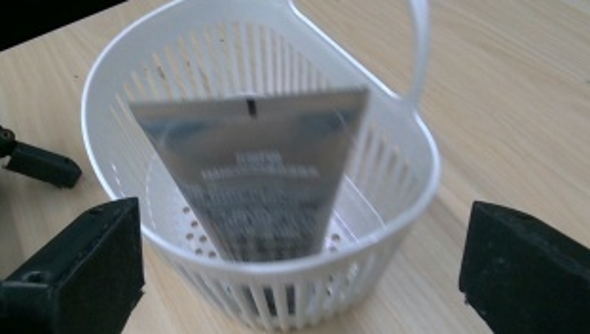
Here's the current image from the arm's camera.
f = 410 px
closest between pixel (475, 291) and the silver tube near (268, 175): pixel (475, 291)
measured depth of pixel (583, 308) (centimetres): 6.9
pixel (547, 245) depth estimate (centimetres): 7.8
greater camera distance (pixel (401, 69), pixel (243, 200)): pixel (401, 69)
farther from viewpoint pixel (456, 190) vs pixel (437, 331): pixel (456, 190)
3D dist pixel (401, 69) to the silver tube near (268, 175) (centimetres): 23.8
